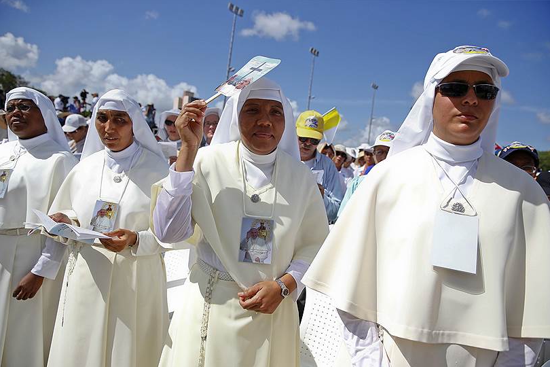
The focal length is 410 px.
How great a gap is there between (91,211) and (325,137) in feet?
12.9

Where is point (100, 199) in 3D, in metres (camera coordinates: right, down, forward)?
(-1.31, 0.12, 3.11)

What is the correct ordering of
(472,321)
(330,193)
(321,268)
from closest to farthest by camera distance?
(472,321) → (321,268) → (330,193)

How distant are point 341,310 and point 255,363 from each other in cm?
77

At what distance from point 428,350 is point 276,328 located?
0.98 metres

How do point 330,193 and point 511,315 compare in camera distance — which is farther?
point 330,193

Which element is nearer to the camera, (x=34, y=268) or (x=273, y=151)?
(x=273, y=151)

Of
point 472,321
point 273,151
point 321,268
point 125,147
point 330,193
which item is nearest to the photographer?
point 472,321

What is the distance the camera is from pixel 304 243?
2701 mm

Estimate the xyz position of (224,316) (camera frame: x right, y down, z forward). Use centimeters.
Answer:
(-29, 77, 240)

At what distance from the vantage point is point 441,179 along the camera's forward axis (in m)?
1.90

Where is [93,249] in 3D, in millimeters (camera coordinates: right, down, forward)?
(-1357, 495, 3089)

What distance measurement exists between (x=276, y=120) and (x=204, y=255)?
95 centimetres

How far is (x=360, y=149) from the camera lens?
8.85 meters

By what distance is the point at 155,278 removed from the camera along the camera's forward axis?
3.24 meters

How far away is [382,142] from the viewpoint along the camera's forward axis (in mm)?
5340

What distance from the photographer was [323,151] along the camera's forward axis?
30.1ft

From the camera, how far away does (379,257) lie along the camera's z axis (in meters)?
1.93

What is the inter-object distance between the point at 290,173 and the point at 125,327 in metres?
1.67

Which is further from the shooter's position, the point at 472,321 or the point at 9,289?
the point at 9,289

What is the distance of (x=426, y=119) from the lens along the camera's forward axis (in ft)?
6.77

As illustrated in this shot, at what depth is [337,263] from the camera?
203 centimetres

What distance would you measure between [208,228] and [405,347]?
1220 millimetres
